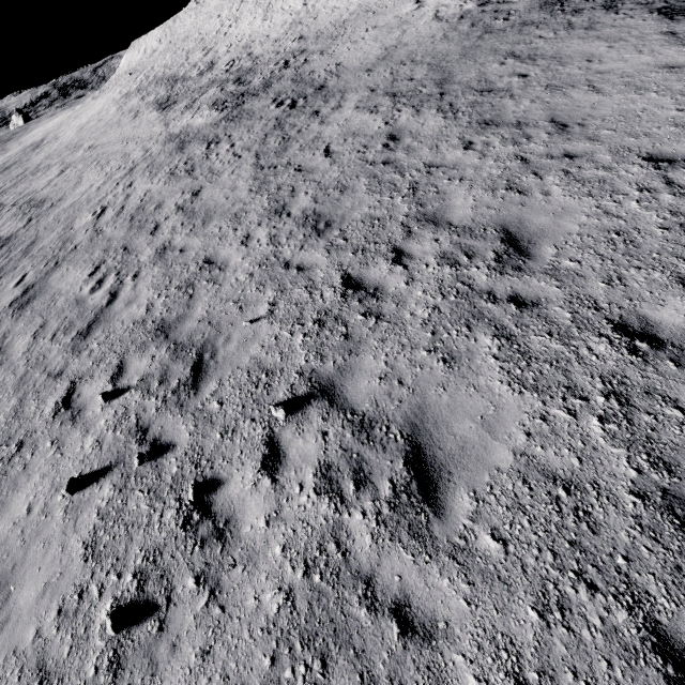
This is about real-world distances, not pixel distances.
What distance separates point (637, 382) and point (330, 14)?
32.4 meters

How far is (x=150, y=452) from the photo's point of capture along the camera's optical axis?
518cm

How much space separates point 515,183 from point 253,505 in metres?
7.29

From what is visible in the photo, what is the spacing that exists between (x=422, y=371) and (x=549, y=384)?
1.51 m

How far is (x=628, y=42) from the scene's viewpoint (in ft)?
30.6

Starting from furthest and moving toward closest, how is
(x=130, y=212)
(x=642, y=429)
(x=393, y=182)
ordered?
(x=130, y=212), (x=393, y=182), (x=642, y=429)

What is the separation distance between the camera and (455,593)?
3.12 meters

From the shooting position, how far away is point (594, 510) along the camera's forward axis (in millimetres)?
3217

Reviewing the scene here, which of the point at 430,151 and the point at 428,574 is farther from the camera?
the point at 430,151

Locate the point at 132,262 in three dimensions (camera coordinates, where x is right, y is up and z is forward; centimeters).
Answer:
(-591, 224, 962)

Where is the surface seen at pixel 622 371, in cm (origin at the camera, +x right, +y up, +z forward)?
(322, -34, 394)

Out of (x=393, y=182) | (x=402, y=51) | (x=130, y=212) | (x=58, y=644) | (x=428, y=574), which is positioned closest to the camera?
(x=428, y=574)

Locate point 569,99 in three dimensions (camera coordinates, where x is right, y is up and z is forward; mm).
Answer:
(5473, 5860, 8242)

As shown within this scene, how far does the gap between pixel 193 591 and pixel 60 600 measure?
183 centimetres

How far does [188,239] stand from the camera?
945cm

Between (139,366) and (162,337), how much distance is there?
71 centimetres

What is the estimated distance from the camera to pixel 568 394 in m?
3.95

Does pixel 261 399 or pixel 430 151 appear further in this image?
pixel 430 151

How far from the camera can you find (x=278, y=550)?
3785 millimetres

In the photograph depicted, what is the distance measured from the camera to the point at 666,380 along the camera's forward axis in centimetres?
375

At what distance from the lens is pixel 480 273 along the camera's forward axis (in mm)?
5523

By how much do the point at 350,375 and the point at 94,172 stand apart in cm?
2103

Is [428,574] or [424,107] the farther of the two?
[424,107]
